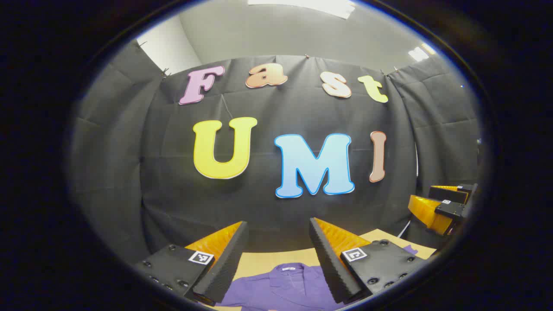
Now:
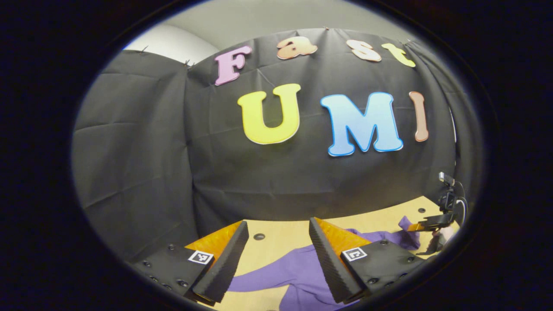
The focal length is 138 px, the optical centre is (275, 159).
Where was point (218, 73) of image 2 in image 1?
[185, 91]
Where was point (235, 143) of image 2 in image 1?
[184, 171]
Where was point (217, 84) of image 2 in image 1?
[180, 103]
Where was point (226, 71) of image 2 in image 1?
[193, 91]
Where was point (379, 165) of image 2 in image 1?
[328, 206]
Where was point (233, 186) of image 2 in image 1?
[179, 214]
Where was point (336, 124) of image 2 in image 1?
[286, 166]
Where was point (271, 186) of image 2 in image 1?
[215, 220]
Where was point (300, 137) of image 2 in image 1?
[250, 174]
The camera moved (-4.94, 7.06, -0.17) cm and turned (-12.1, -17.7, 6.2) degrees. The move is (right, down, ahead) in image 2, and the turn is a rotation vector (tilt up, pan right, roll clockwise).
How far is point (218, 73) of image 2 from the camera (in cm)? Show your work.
Match in image 1: (185, 91)
Lens distortion: too large to triangulate
Depth ≈ 75.8 cm
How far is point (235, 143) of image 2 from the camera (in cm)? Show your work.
Match in image 1: (184, 171)
Lens distortion: too large to triangulate
Depth ≈ 75.4 cm
